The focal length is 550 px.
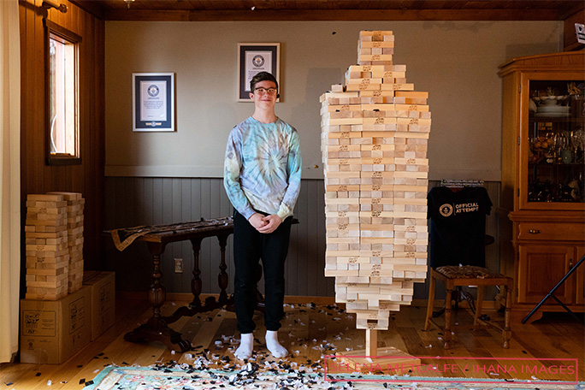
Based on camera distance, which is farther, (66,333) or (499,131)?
(499,131)

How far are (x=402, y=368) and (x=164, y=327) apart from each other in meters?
1.44

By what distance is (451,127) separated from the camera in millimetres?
4305

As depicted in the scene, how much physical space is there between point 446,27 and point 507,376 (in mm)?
2647

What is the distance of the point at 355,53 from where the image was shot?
429 centimetres

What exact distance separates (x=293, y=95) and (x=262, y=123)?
48.8 inches

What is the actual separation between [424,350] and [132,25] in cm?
329

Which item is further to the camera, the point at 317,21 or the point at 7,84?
the point at 317,21

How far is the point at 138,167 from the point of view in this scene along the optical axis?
4422mm

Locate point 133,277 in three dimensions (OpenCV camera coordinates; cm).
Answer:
(-131, 68, 451)

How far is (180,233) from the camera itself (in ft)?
10.8

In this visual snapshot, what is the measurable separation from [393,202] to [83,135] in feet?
8.11

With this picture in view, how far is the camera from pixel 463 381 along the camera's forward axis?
2850 millimetres

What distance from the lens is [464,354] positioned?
3.28 m

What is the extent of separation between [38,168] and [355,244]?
205 cm

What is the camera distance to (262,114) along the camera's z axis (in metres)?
3.15

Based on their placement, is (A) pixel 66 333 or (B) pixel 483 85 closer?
(A) pixel 66 333

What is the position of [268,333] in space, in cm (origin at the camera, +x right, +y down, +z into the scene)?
(-15, 83, 325)

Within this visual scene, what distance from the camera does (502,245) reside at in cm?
428

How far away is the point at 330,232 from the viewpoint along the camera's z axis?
2859mm

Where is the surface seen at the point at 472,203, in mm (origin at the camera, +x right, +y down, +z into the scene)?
(1310, 59, 3965)
